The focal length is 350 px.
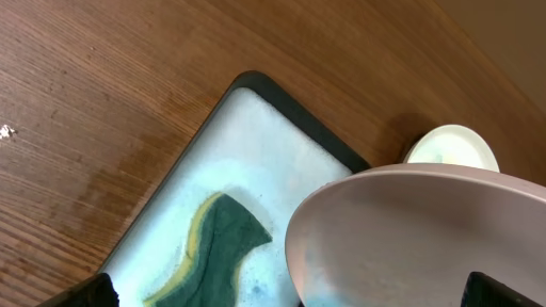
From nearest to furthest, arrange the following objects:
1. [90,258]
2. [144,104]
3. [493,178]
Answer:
[493,178] → [90,258] → [144,104]

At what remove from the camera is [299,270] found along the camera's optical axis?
229mm

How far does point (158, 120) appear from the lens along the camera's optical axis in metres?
0.322

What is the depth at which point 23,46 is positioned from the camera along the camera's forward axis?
11.32 inches

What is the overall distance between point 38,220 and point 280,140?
21.8 centimetres

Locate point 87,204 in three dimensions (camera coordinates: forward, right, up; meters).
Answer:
(0.288, -0.150, -0.042)

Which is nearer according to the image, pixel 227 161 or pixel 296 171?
pixel 227 161

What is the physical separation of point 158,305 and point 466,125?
479 mm

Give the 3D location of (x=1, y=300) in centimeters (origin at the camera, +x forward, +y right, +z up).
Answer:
(25.6, -19.7, -10.7)

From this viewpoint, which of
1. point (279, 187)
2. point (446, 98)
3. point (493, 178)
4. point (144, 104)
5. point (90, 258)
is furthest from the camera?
point (446, 98)

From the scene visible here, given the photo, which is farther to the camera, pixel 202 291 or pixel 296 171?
pixel 296 171

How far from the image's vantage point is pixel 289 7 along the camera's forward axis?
1.325ft

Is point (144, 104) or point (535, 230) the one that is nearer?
point (535, 230)

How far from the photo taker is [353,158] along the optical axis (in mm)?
392

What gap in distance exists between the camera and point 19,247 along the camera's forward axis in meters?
0.265

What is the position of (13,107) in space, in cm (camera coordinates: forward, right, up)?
(27.8, -20.0, 3.5)

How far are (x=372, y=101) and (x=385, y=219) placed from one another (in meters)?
0.296

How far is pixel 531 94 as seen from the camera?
1.923ft

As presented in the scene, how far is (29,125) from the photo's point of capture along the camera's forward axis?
28.0 centimetres

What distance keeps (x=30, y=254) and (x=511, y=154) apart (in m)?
0.648

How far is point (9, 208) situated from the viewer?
0.266 m

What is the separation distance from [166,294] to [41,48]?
22.5 cm

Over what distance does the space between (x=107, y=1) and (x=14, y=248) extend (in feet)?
0.717
